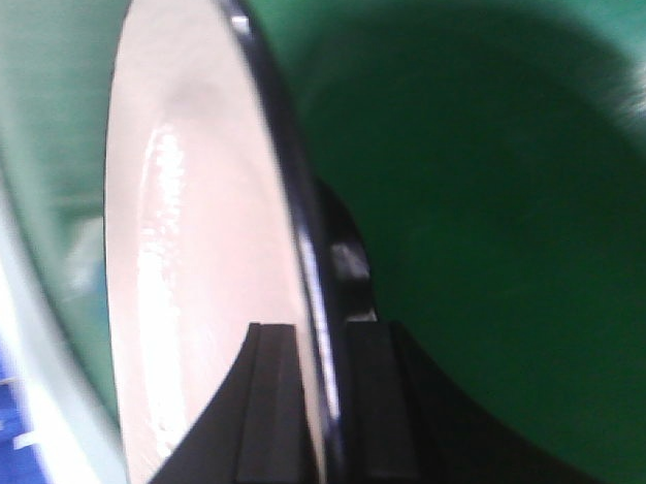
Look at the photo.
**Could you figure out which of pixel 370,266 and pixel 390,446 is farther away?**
That would be pixel 370,266.

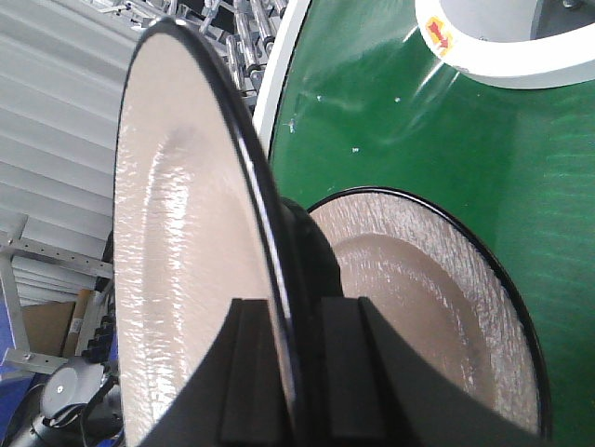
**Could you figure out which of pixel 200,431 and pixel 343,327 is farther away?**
That would be pixel 343,327.

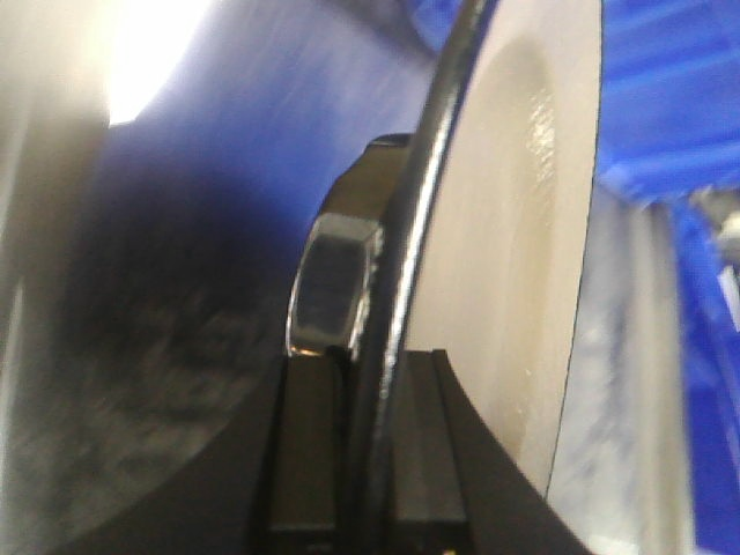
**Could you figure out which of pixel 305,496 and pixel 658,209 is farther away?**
That would be pixel 658,209.

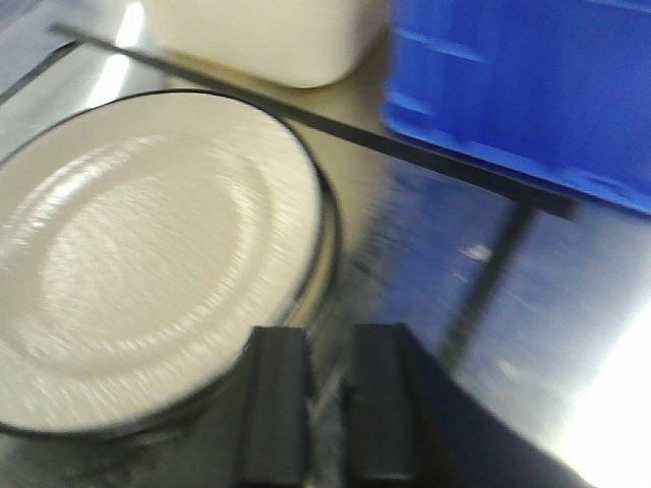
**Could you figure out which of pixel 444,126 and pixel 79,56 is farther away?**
That would be pixel 79,56.

